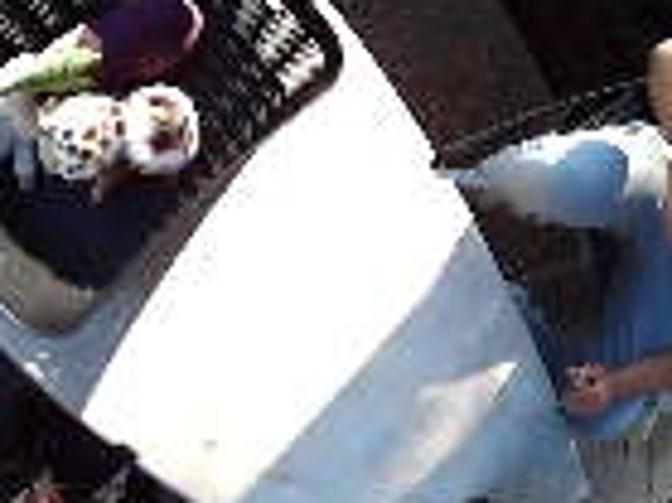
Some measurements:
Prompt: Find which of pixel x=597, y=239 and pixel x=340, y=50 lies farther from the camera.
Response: Pixel x=597, y=239.

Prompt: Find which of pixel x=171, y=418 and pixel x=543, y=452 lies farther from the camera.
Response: Pixel x=543, y=452.

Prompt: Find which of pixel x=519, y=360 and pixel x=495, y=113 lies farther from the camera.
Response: Pixel x=495, y=113.

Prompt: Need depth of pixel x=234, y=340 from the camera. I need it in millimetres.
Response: 430 mm.

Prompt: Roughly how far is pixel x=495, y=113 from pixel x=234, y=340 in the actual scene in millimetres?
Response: 1088 mm.

